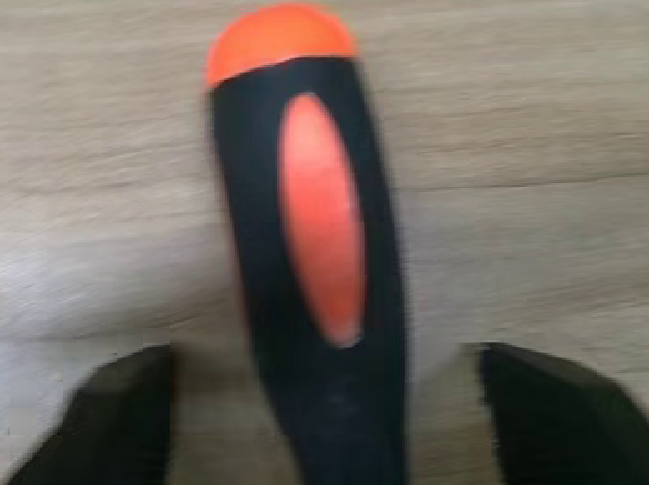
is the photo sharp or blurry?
it's fairly blurry, with soft edges throughout.
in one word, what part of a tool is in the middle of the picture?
handle
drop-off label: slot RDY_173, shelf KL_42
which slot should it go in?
slot RDY_173
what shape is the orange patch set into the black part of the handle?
a long, narrow oval
distance camera the screwdriver at 321,352
approximately 91 millimeters
